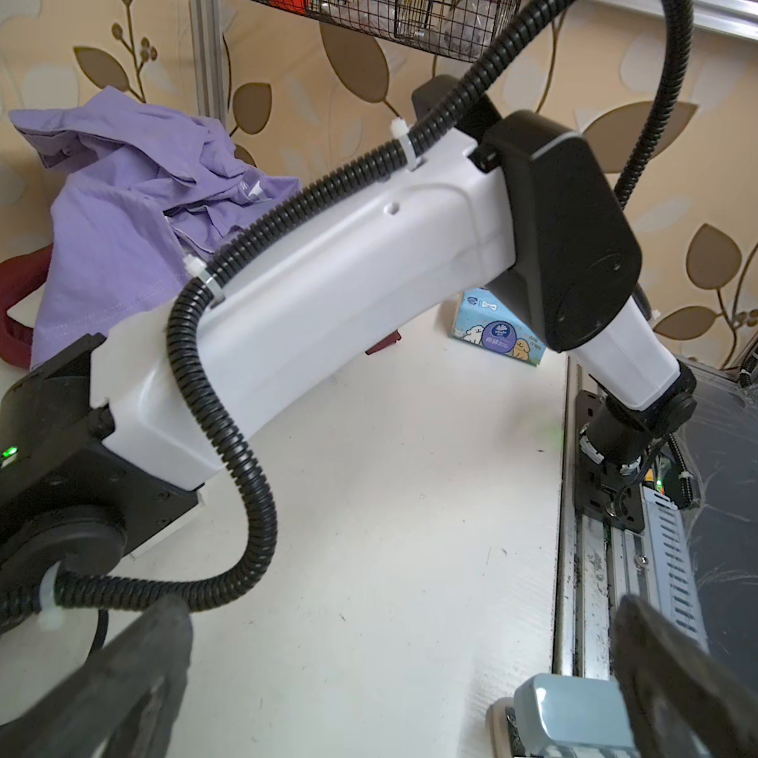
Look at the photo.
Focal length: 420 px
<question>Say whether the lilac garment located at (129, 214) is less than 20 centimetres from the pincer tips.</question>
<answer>no</answer>
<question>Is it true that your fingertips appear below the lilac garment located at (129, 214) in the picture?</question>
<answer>yes</answer>
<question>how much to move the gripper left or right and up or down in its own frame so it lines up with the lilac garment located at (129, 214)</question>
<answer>left 23.8 centimetres, up 4.0 centimetres</answer>
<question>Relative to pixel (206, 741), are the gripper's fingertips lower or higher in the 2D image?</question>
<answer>higher</answer>
